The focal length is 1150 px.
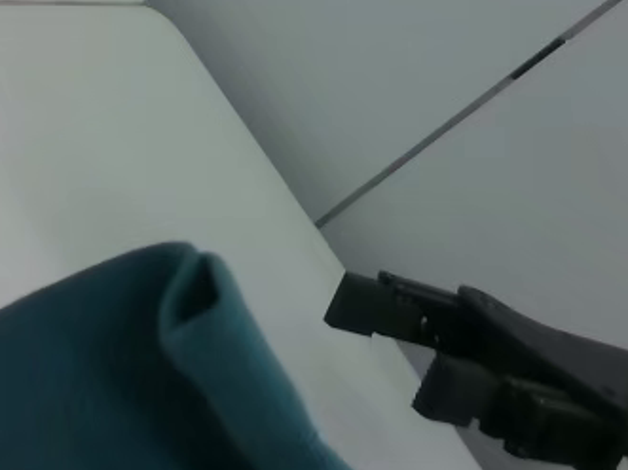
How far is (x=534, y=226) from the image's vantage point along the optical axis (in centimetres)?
78.1

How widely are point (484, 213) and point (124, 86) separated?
25.9 cm

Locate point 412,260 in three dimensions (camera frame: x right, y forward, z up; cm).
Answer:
(6.9, 82.0, -1.8)

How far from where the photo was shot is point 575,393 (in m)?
0.379

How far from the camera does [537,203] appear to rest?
2.550 ft

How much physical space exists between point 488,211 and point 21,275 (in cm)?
35.9

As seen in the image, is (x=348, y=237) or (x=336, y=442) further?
(x=348, y=237)

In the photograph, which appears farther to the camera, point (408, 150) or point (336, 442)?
point (408, 150)

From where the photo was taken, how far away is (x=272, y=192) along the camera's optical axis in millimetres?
789

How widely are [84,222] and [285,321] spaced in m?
0.155

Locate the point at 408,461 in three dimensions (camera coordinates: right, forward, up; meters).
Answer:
(0.057, 0.721, -0.138)

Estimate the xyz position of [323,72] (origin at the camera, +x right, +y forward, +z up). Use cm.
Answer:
(0.7, 82.1, 11.6)

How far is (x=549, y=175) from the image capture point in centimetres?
77.1

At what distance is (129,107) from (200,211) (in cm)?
7.9

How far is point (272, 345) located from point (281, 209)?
135 millimetres

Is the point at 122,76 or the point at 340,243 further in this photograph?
the point at 340,243

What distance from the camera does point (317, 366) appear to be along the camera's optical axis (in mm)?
703

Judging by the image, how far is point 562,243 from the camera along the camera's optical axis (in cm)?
77.6

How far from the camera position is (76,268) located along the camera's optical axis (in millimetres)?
576

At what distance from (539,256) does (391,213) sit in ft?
0.348

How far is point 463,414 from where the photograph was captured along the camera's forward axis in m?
0.351
